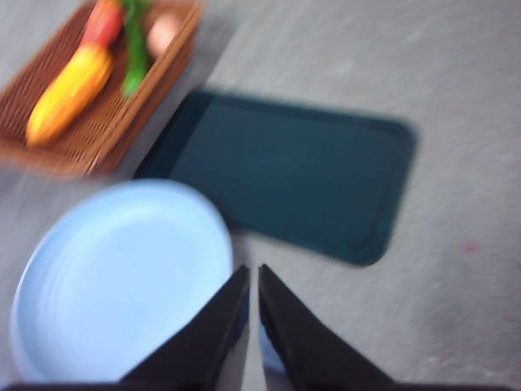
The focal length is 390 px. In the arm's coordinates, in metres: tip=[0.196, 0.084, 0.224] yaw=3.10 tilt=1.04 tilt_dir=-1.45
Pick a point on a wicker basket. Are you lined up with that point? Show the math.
Wicker basket: at (94, 148)
Where the gripper would land if lowered straight down: (321, 389)
Offset right in the picture ~ -0.195 m
Offset up in the picture ~ 0.206 m
Picture right, in the arm's axes = (cos(yaw), sin(yaw)) = (cos(3.10), sin(3.10)) = (-0.999, 0.042)
Picture up, in the arm's axes = (-sin(yaw), cos(yaw)) = (-0.042, -0.999)
Move = offset right * picture right + offset up * picture up = -0.195 * (-0.999, 0.042) + 0.206 * (-0.042, -0.999) = (0.186, -0.214) m
Target = tip + move = (0.196, 0.084) + (0.186, -0.214) = (0.382, -0.130) m
Distance to move = sqrt(0.186**2 + (-0.214)**2) = 0.284 m
Lined up (within 0.02 m)? 0.284 >= 0.02, so no
